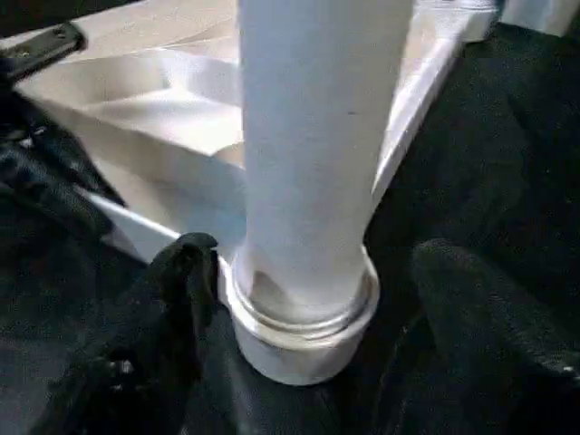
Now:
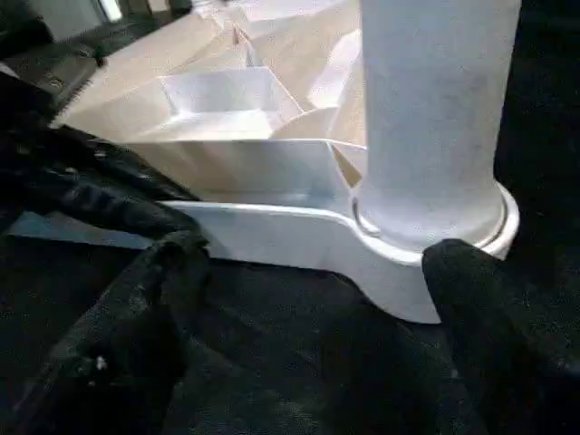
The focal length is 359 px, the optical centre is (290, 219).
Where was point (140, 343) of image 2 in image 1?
on the gripper
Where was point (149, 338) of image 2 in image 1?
on the gripper
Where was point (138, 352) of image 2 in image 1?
on the gripper
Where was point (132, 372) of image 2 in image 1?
on the gripper
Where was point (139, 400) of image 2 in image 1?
on the gripper
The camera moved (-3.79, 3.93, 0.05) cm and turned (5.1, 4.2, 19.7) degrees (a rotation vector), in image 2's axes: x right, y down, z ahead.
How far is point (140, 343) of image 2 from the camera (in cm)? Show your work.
In image 1: it moves with the camera, so can't triangulate
Depth by eye: about 6.7 cm
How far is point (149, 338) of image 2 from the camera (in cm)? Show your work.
In image 1: it moves with the camera, so can't triangulate
Depth by eye: about 6.9 cm
